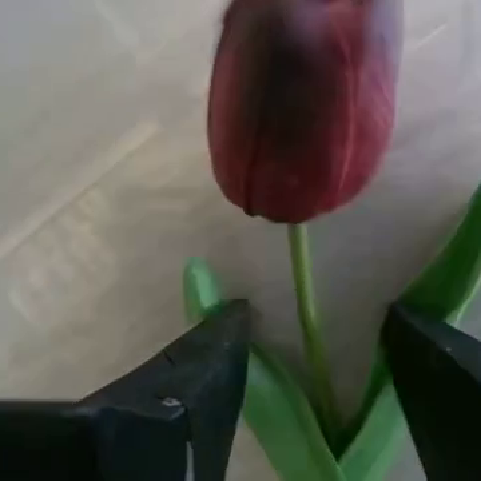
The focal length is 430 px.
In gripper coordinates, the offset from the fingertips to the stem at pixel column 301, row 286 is 0 cm to the left, 1 cm up and 0 cm back.
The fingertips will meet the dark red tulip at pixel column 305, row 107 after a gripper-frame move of 0 cm to the left, 5 cm up and 1 cm back.
